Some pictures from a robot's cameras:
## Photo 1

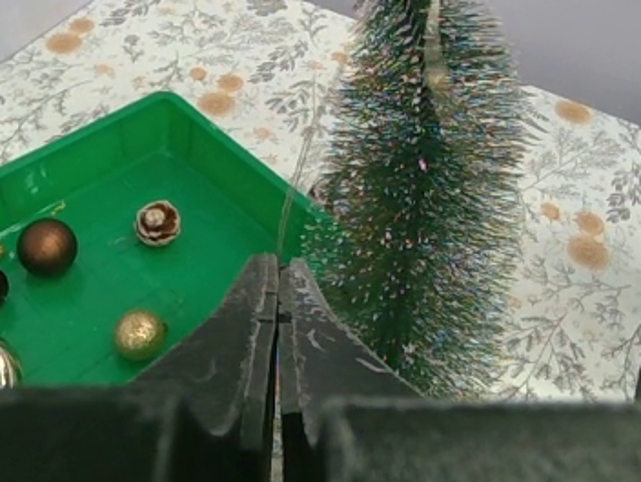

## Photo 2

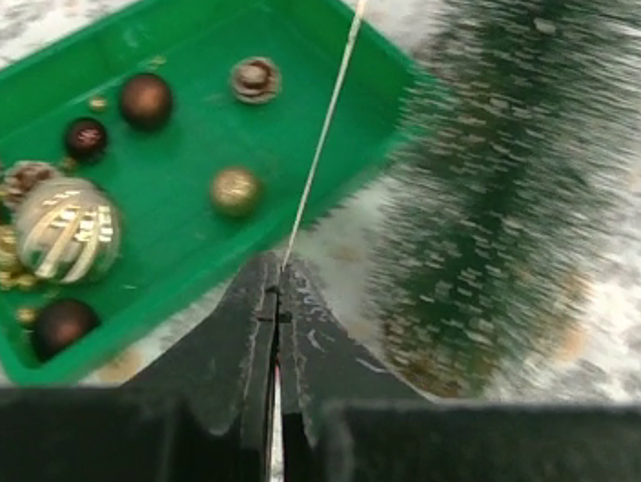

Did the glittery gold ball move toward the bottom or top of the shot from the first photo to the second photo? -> top
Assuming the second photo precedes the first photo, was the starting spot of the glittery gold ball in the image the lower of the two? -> no
